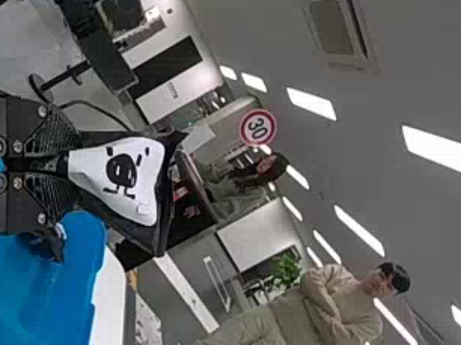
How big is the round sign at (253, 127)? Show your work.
True size ≈ 43.0 cm
Opposite edges: (240, 127), (276, 127)
Size in the image = 276 - 240 = 36 px
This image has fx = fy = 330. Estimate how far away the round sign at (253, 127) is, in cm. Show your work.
Distance = focal length · true size / size in the image = 330 · 43.0 / 36 = 394.2 cm
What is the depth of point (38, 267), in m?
0.516
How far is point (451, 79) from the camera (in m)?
2.143
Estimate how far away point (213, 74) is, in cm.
669.2
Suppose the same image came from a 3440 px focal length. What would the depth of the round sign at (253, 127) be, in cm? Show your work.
Distance = focal length · true size / size in the image = 3440 · 43.0 / 36 = 4108.9 cm
